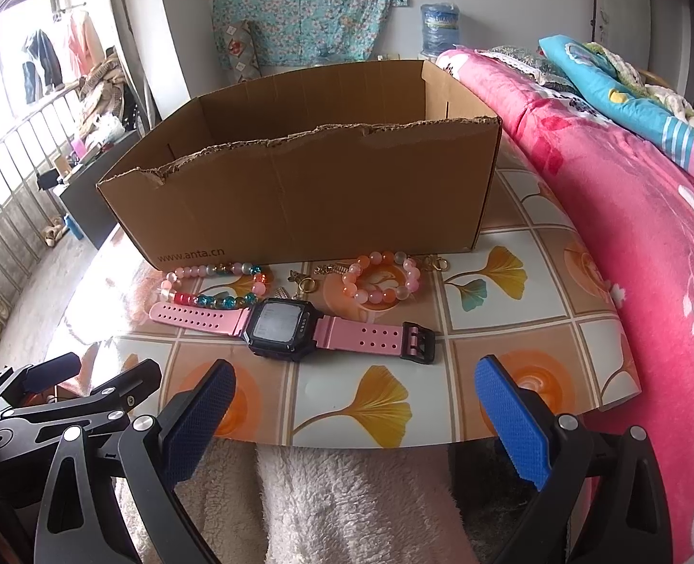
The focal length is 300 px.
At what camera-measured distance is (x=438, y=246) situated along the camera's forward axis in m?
0.218

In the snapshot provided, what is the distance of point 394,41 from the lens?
1.574m

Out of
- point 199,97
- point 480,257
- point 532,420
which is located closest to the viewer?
point 532,420

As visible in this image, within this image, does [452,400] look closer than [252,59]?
Yes

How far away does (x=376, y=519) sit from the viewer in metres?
0.144

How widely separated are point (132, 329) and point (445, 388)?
0.845 feet

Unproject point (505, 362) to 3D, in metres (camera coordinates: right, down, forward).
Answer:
(0.099, 0.051, 0.162)

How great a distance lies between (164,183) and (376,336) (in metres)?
0.178

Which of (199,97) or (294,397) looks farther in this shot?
(199,97)

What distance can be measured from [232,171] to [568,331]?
0.251m

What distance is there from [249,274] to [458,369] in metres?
0.173

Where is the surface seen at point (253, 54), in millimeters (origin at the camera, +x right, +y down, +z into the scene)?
(-657, -1570, 1520)

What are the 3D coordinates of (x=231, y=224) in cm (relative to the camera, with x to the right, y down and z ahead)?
(-8.5, -4.2, 20.3)

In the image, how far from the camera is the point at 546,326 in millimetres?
170

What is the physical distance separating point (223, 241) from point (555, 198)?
1.094ft

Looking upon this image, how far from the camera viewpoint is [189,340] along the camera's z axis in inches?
7.94

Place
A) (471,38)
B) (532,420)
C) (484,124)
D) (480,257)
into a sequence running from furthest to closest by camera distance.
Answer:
1. (471,38)
2. (480,257)
3. (484,124)
4. (532,420)

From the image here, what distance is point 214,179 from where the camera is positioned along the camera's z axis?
0.170 m

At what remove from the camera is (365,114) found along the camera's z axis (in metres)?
0.332

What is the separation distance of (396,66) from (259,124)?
19.2 cm

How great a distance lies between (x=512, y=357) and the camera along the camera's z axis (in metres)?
0.163

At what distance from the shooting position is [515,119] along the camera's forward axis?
0.389 meters

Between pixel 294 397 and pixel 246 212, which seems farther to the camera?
pixel 246 212
